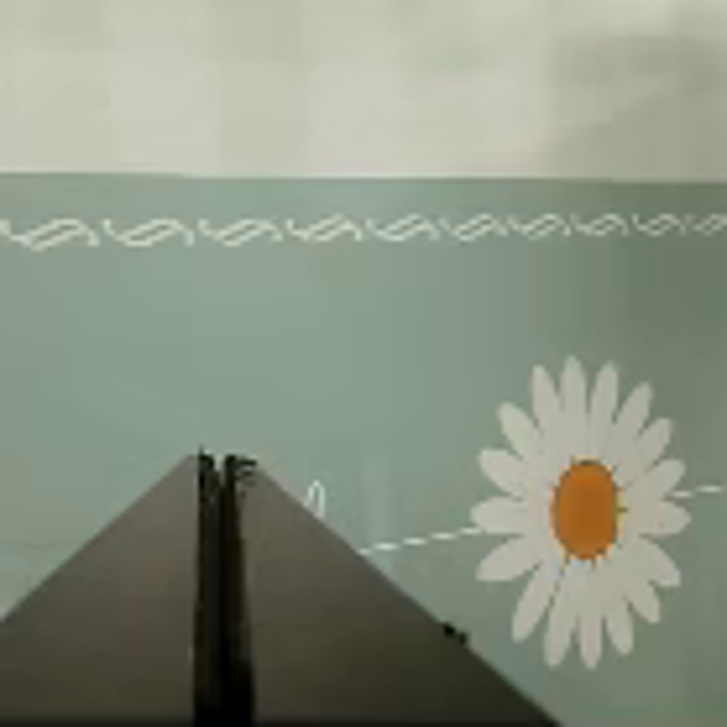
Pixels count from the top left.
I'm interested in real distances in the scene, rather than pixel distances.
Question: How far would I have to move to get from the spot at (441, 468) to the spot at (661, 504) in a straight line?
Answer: 119 millimeters

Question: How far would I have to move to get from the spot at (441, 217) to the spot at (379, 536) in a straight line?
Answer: 119 millimeters

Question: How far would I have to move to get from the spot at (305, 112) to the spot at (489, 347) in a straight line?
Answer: 115 millimeters

